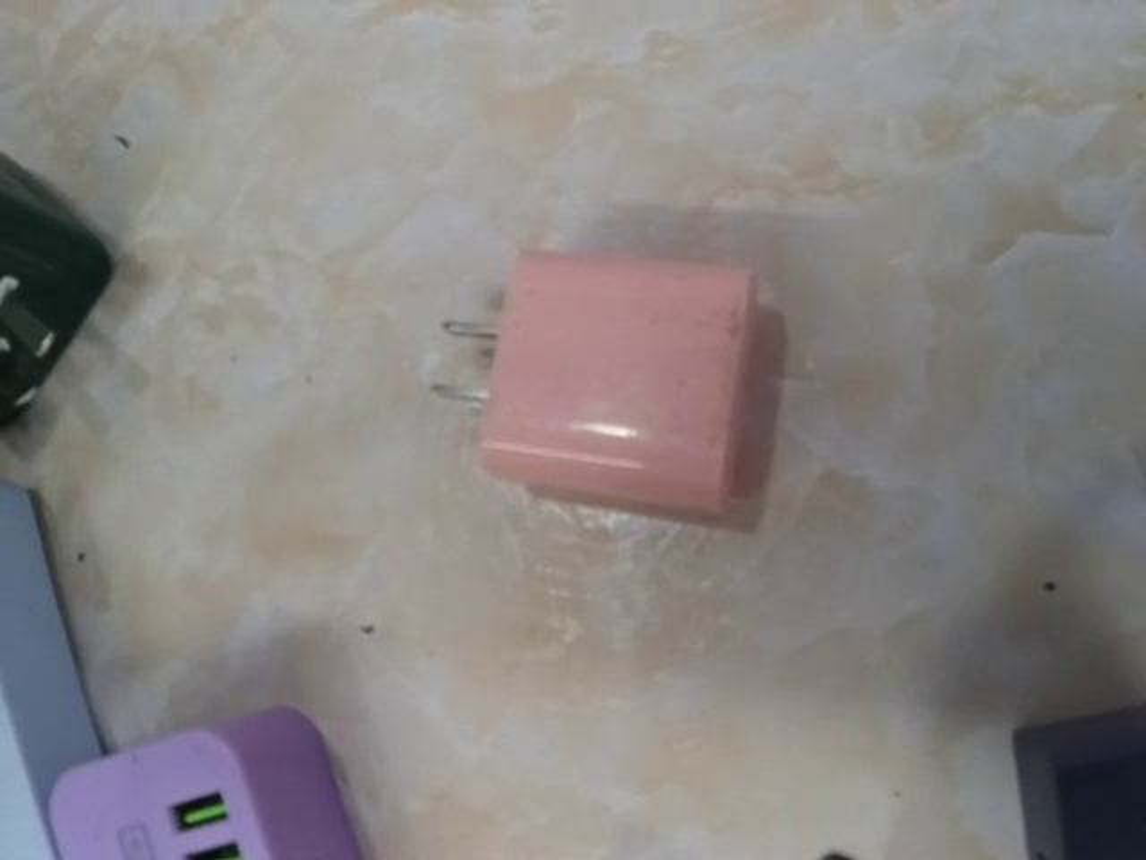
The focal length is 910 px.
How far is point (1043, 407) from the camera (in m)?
0.158
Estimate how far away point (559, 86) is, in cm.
19.1
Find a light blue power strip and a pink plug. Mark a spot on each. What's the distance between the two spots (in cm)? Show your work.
Light blue power strip: at (49, 739), depth: about 17.2 cm
Pink plug: at (615, 402), depth: about 14.9 cm
Offset in the image plane: about 13.6 cm
Depth offset = 17.2 - 14.9 = 2.3 cm
Distance = sqrt(offset in the image plane^2 + depth offset^2) = sqrt(13.6^2 + 2.3^2) = 13.8 cm
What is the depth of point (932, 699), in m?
0.154
